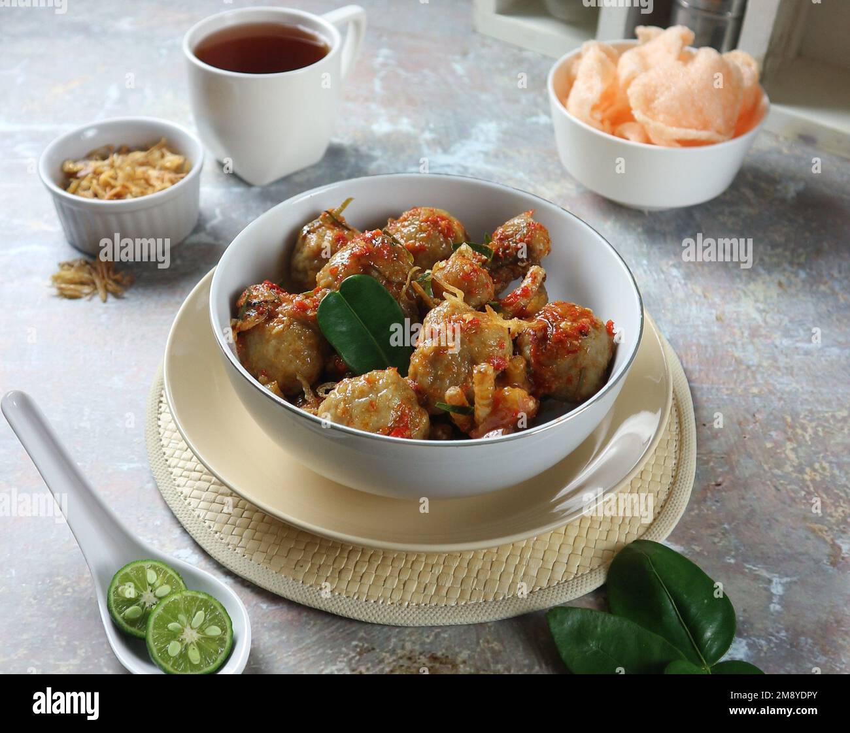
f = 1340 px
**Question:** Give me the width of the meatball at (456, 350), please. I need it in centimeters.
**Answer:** About 4.4 centimeters

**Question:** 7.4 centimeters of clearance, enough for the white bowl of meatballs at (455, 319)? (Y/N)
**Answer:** N

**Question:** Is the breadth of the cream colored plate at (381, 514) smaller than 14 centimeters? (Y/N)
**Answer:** N

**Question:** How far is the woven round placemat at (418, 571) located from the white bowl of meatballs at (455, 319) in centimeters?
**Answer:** About 10.5 centimeters

